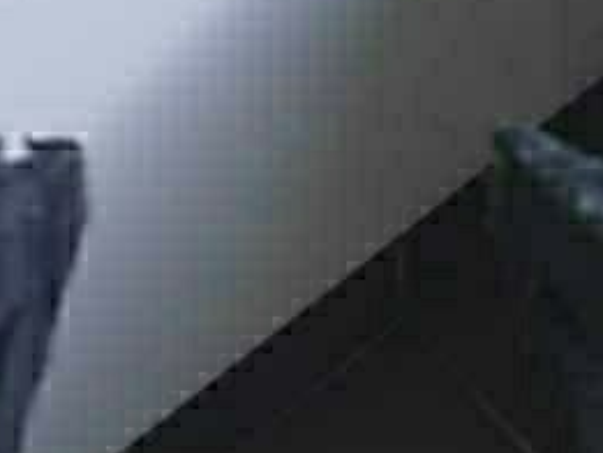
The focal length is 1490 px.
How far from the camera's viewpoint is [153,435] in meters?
1.139

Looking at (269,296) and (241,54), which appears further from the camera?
(269,296)

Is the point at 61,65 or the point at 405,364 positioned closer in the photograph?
the point at 61,65

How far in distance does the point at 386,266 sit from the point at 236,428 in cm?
18.1

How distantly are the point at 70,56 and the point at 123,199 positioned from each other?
15.2 centimetres

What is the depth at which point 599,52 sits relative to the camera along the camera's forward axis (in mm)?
1178

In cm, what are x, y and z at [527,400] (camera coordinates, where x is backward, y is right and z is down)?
(-125.0, 18.7, 14.4)

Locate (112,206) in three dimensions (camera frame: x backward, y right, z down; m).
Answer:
(-0.864, -0.109, -0.012)

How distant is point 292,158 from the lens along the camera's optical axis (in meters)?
0.967

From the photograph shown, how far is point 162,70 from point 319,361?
503 millimetres

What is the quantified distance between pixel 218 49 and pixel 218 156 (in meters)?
0.102

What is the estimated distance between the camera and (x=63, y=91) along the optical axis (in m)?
0.749

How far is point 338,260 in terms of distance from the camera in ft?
3.706

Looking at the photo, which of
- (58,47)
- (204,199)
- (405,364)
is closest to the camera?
(58,47)

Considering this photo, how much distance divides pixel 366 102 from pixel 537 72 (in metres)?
0.207

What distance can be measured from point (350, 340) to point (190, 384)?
7.58 inches

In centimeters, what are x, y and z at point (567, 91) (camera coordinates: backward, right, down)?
(-118.6, 21.2, -10.8)

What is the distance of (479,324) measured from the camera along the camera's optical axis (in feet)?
4.214

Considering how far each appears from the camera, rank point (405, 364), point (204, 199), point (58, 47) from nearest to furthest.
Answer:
point (58, 47), point (204, 199), point (405, 364)

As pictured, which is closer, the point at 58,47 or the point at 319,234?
the point at 58,47

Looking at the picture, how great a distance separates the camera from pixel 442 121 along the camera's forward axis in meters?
1.078

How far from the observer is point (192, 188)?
908 millimetres

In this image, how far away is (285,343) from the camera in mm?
1177
